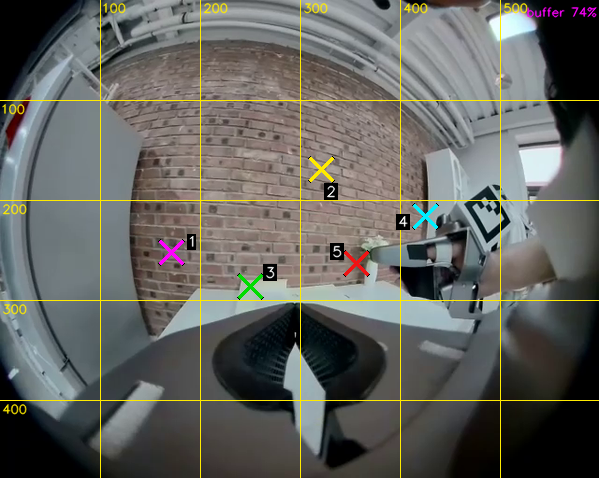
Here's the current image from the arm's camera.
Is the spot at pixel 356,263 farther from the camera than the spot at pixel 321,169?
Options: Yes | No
Yes
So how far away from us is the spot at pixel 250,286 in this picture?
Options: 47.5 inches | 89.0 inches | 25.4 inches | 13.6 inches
25.4 inches
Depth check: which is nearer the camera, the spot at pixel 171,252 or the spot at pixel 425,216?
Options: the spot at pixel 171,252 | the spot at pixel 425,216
the spot at pixel 171,252
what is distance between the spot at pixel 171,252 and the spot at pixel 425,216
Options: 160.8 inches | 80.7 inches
80.7 inches
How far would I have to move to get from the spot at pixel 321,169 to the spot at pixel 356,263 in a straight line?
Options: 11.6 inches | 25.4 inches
25.4 inches
